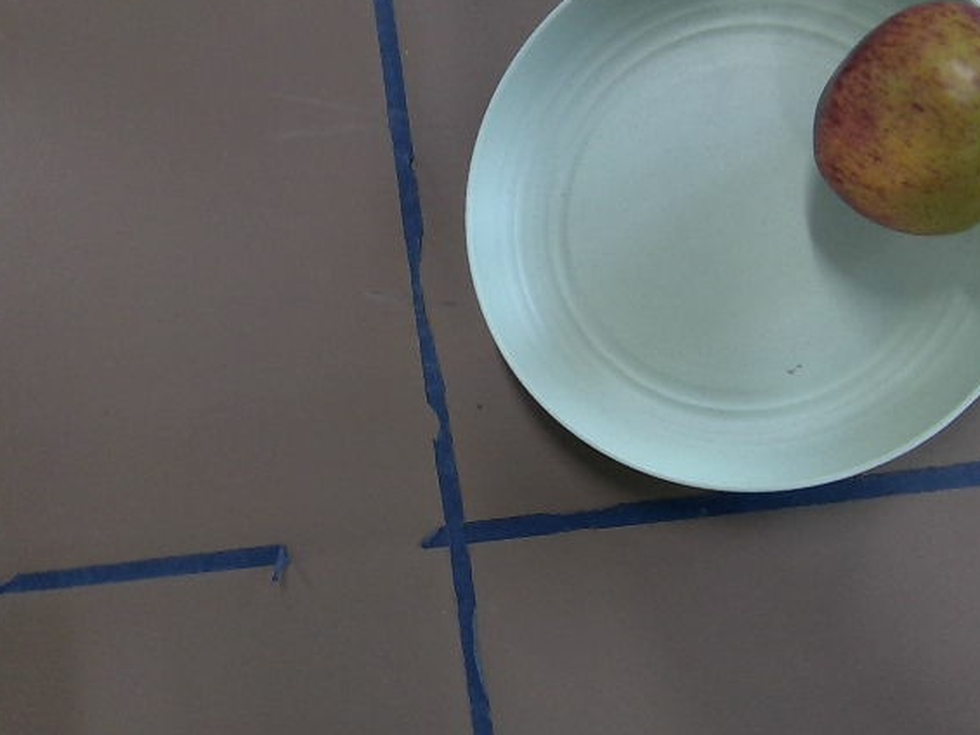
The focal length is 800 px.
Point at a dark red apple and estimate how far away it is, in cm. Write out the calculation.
Pixel: (940, 117)
Edges: (927, 234), (957, 4)
Apparent size = √((957 − 927)² + (234 − 4)²) = 232 px
Physical size ≈ 7.7 cm
Depth = focal length × physical size / apparent size = 800 × 7.7 / 232 = 26.6 cm
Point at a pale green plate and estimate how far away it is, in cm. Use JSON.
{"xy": [706, 283], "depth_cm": 34.6}
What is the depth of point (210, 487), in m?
0.411
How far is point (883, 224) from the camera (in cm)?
29.5
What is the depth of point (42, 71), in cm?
44.1
